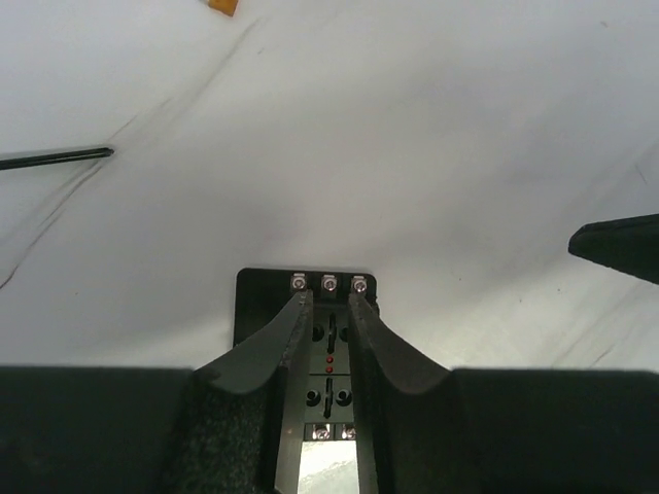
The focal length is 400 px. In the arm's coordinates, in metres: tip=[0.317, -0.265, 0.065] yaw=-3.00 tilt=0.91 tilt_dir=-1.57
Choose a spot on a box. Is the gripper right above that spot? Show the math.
Box: pixel (252, 304)
Spot straight below the gripper: (298, 287)
Gap right in the image ≈ -0.023 m
Gap up in the image ≈ -0.008 m
Image right, in the arm's axes = (cos(yaw), sin(yaw)) = (cos(-3.00), sin(-3.00)) = (-0.990, -0.141)
Image up, in the arm's axes = (-sin(yaw), cos(yaw)) = (0.141, -0.990)
Move = gap right * image right + gap up * image up = -0.023 * (-0.990, -0.141) + (-0.008) * (0.141, -0.990) = (0.022, 0.011) m
New position = tip + move = (0.317, -0.265) + (0.022, 0.011) = (0.339, -0.254) m
Distance to move = sqrt(0.022^2 + 0.011^2) = 0.025 m
Lined up (within 0.02 m)? 0.025 >= 0.02, so no
